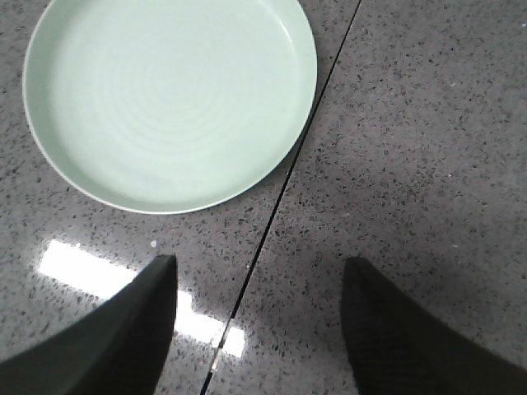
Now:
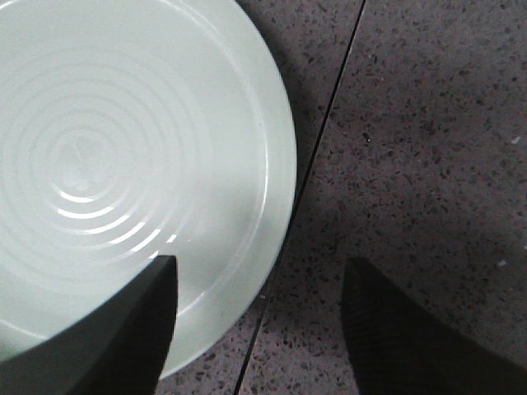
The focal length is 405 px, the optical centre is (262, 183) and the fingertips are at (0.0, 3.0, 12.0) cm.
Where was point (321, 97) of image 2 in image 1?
[332, 51]
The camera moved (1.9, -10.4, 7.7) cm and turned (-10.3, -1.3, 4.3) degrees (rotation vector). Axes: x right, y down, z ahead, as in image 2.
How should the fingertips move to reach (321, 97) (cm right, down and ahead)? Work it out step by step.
Match in image 1: (332, 51)
Lens distortion: small
Corrected for the turn = (332, 51) rotated by (10.3, 1.3, -4.3) degrees = (334, -42)
Shift in y = -42 - 97 = -139 px
Pixels from centre = -42 - 183 = -225 px
Depth = (focal length * move down - pixels from centre * move ahead) / shift = (405 * (-10.4) - (-225) * 7.7) / (-139) = (-4212 - (-1732.5)) / (-139) = -2479.5 / (-139) = 17.8 cm
Right of the camera = (x - centre x) * depth / focal length = (321 - 262) * 17.8 / 405 = 2.6 cm
Down from the camera = (y - centre y) * depth / focal length = (97 - 183) * 17.8 / 405 = -3.8 cm
From the fingertips = (right, down, depth) - fingertips = (2.6, -3.8, 17.8) - (0.0, 3.0, 12.0) = (2.6, -6.8, 5.8) cm
Between the fingers? no
